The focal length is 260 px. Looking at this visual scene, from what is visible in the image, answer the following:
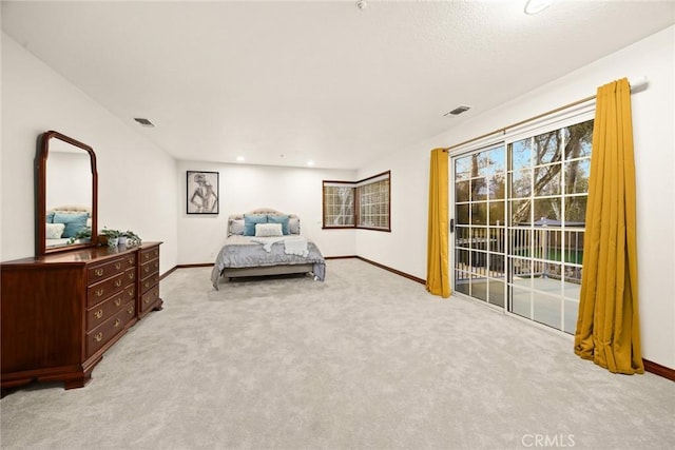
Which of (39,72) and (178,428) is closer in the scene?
(178,428)

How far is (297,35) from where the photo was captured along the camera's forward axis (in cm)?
186

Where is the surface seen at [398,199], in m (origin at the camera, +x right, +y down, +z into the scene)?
(1.22, -0.51, 5.25)

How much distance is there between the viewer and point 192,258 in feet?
19.6

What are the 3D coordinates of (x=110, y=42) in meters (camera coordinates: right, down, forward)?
(-1.67, -1.34, 1.93)

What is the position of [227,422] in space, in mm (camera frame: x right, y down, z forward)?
(-618, 1107, 1470)

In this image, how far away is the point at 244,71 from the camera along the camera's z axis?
91.0 inches

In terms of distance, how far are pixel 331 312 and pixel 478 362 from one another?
5.29ft

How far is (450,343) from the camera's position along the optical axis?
2.40 meters

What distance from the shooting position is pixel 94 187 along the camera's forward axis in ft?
9.14

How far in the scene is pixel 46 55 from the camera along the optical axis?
2076mm

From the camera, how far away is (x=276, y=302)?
351 cm

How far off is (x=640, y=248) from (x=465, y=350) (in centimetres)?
154

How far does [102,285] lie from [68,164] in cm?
124

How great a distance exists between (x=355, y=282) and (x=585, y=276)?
302 cm

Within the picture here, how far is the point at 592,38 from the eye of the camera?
191 centimetres

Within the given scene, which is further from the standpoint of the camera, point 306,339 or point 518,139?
point 518,139

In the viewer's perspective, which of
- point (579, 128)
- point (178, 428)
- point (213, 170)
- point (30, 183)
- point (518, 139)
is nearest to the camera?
point (178, 428)

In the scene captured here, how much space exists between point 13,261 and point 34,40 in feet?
5.22

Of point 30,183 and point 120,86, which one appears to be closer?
point 30,183

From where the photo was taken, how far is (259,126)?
3.73m

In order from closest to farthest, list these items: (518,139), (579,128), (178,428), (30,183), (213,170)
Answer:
1. (178,428)
2. (30,183)
3. (579,128)
4. (518,139)
5. (213,170)

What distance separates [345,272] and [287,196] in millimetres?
2559
